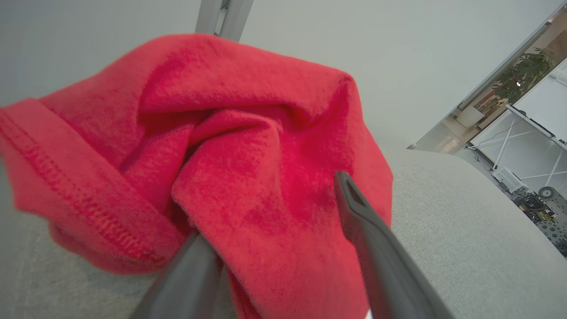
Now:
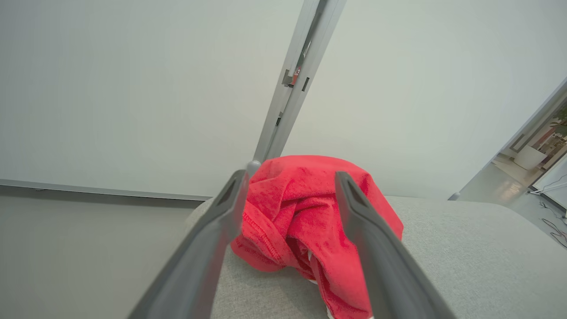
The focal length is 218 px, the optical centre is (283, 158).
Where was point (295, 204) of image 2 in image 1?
[191, 125]
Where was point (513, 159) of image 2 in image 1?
[456, 117]
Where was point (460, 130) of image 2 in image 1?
[429, 73]
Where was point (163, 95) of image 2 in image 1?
out of view
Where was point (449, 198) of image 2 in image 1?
[408, 147]
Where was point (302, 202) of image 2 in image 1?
[209, 119]
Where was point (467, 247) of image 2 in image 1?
[441, 197]
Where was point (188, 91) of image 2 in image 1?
out of view
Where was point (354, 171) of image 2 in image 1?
[323, 70]
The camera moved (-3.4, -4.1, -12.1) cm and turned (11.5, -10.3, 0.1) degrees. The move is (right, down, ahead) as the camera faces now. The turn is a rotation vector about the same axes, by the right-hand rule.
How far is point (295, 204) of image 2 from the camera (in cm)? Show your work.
Match in image 1: (191, 125)
Lens distortion: small
With the camera's turn undone = (191, 125) rotated by (-11.5, 10.3, -0.1) degrees = (235, 170)
Parallax in x = 235 - 295 = -60 px
Pixels from centre = 235 - 283 = -48 px
Depth = (focal length * move right - pixels from centre * move ahead) / parallax = (218 * (-3.4) - (-48) * (-12.1)) / (-60) = (-741.2 - 580.8) / (-60) = -1322 / (-60) = 22.0 cm
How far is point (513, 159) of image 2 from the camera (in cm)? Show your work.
Match in image 1: (456, 117)
Lens distortion: too large to triangulate
Estimated depth ~ 311.9 cm
